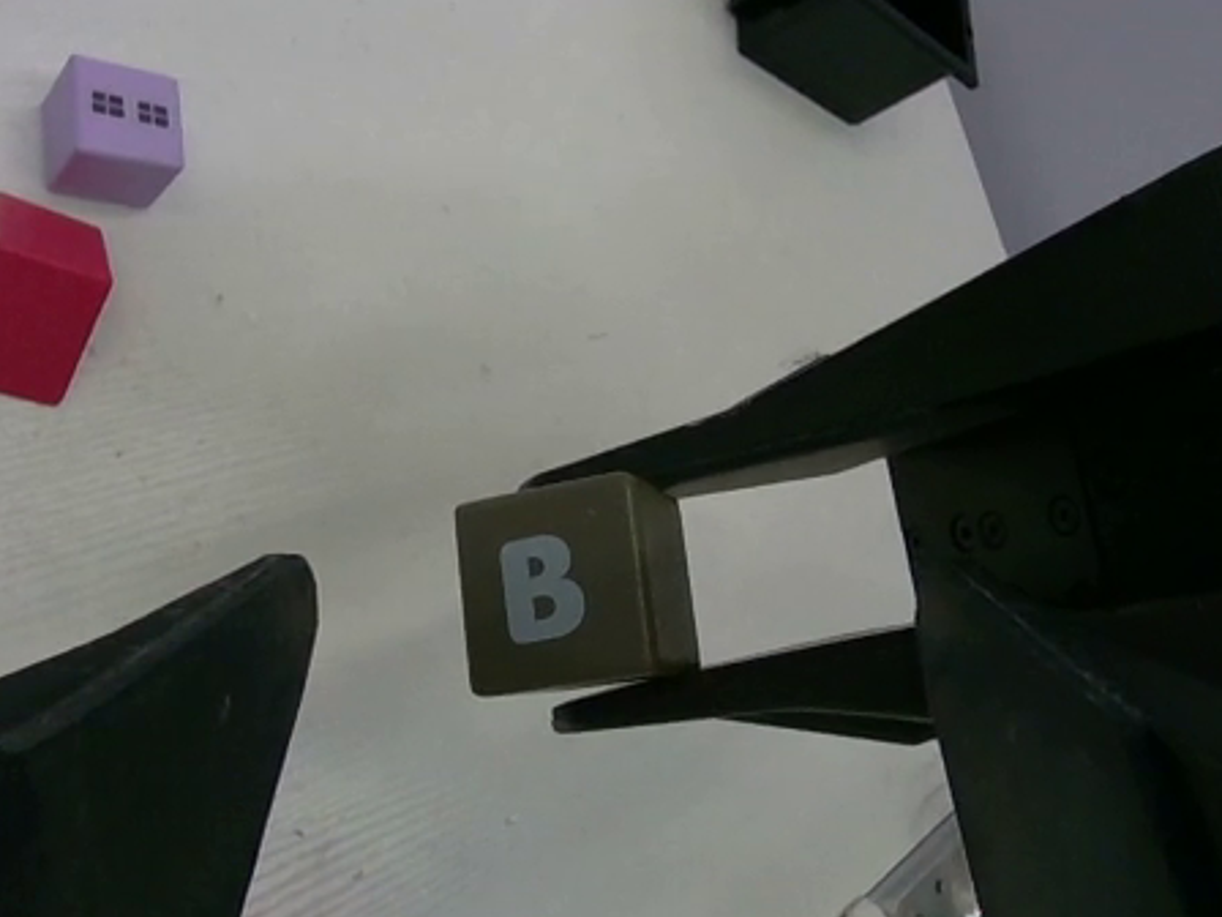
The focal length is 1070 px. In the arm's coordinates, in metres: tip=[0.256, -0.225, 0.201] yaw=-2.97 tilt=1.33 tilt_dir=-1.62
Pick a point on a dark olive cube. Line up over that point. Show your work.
Dark olive cube: pixel (576, 566)
Going straight down, the gripper lands at: (605, 628)
Error right in the image ≈ -0.001 m
Error up in the image ≈ 0.009 m
Image right, in the arm's axes = (cos(yaw), sin(yaw)) = (cos(-2.97), sin(-2.97)) = (-0.985, -0.171)
Image up, in the arm's axes = (-sin(yaw), cos(yaw)) = (0.171, -0.985)
Move = error right × image right + error up × image up = -0.001 × (-0.985, -0.171) + 0.009 × (0.171, -0.985) = (0.003, -0.009) m
Target = tip + move = (0.256, -0.225) + (0.003, -0.009) = (0.259, -0.234) m
Distance to move = √(0.003² + (-0.009)²) = 0.009 m
Already lined up (within 0.02 m)? 0.009 < 0.02, so yes
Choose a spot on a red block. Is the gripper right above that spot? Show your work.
Red block: pixel (36, 293)
Going straight down, the gripper lands at: (605, 628)
Error right in the image ≈ -0.055 m
Error up in the image ≈ 0.112 m
Image right, in the arm's axes = (cos(yaw), sin(yaw)) = (cos(-2.97), sin(-2.97)) = (-0.985, -0.171)
Image up, in the arm's axes = (-sin(yaw), cos(yaw)) = (0.171, -0.985)
Move = error right × image right + error up × image up = -0.055 × (-0.985, -0.171) + 0.112 × (0.171, -0.985) = (0.073, -0.101) m
Target = tip + move = (0.256, -0.225) + (0.073, -0.101) = (0.329, -0.326) m
Distance to move = √(0.073² + (-0.101)²) = 0.125 m
Lined up (within 0.02 m)? 0.125 ≥ 0.02, so no
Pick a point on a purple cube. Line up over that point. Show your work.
Purple cube: pixel (110, 118)
Going straight down, the gripper lands at: (605, 628)
Error right in the image ≈ -0.049 m
Error up in the image ≈ 0.166 m
Image right, in the arm's axes = (cos(yaw), sin(yaw)) = (cos(-2.97), sin(-2.97)) = (-0.985, -0.171)
Image up, in the arm's axes = (-sin(yaw), cos(yaw)) = (0.171, -0.985)
Move = error right × image right + error up × image up = -0.049 × (-0.985, -0.171) + 0.166 × (0.171, -0.985) = (0.077, -0.155) m
Target = tip + move = (0.256, -0.225) + (0.077, -0.155) = (0.333, -0.380) m
Distance to move = √(0.077² + (-0.155)²) = 0.173 m
Already lined up (within 0.02 m)? 0.173 ≥ 0.02, so no
